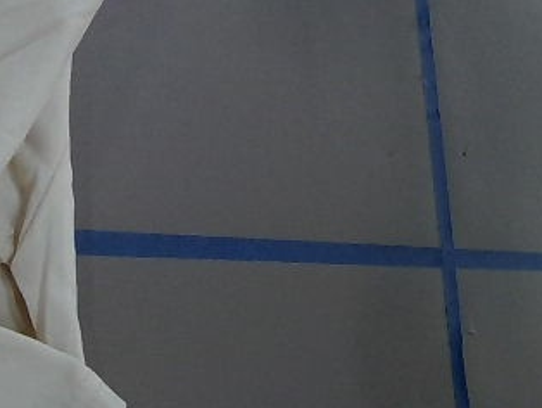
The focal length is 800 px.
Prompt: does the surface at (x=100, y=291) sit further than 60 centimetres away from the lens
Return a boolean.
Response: false

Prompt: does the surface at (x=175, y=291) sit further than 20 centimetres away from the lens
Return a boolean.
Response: true

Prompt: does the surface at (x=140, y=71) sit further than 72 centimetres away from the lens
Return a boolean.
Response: false

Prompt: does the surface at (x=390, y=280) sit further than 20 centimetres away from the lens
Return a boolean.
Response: true

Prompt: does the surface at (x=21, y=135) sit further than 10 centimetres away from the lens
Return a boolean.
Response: true

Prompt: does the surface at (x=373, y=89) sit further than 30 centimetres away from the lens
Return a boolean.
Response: true

